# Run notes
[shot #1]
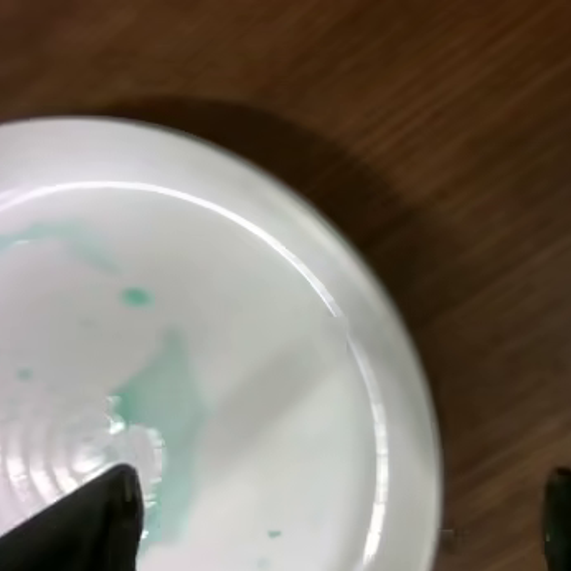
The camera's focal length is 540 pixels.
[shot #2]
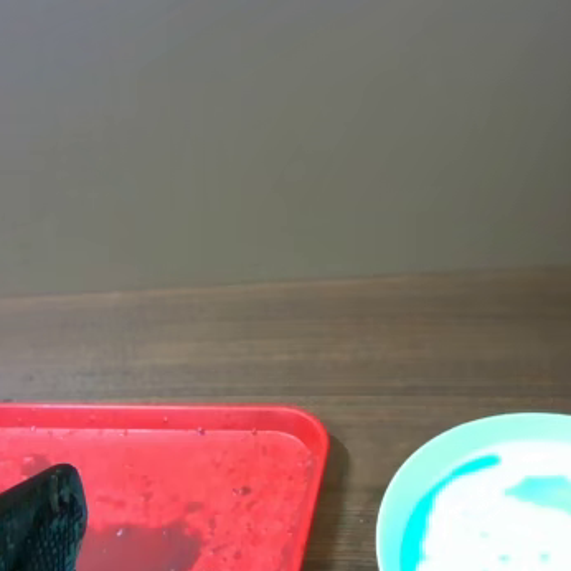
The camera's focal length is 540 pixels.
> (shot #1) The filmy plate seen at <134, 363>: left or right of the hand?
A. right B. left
B
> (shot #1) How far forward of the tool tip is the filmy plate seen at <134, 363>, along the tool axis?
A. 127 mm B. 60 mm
B
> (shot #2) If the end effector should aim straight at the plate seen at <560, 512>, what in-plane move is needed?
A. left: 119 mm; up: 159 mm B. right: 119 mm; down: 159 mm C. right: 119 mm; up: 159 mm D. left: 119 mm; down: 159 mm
B
